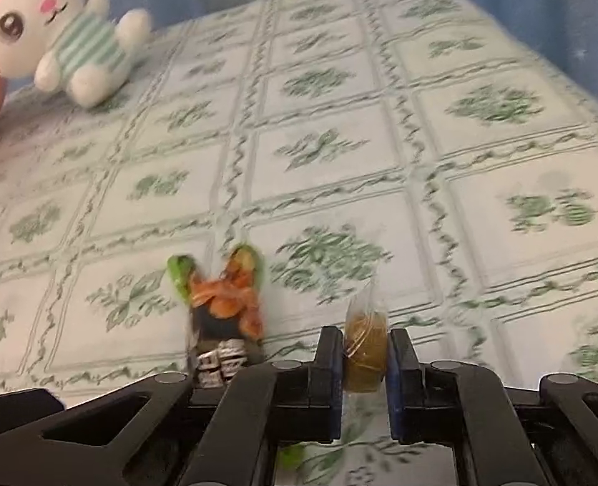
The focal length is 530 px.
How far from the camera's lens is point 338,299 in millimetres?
219

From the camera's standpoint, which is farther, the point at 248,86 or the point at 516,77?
the point at 248,86

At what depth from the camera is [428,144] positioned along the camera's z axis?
0.274 metres

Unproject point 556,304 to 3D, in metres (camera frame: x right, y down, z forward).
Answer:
(0.095, 0.024, 0.182)

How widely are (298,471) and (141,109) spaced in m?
0.348

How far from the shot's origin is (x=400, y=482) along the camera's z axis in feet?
0.511

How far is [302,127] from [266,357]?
0.166 metres

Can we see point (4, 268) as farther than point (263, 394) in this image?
Yes

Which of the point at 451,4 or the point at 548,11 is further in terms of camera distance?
the point at 548,11

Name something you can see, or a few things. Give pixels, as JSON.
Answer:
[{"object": "clear wrapper", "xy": [365, 348]}]

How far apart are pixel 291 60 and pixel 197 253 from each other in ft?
0.716

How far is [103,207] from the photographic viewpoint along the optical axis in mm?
325

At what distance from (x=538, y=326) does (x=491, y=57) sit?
0.702 feet

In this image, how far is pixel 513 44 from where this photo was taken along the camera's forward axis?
13.15 inches

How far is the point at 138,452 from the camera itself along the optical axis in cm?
6.9

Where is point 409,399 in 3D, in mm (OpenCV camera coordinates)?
(20, 29, 94)

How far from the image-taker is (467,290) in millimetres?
202

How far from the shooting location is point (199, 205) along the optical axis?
0.970 ft
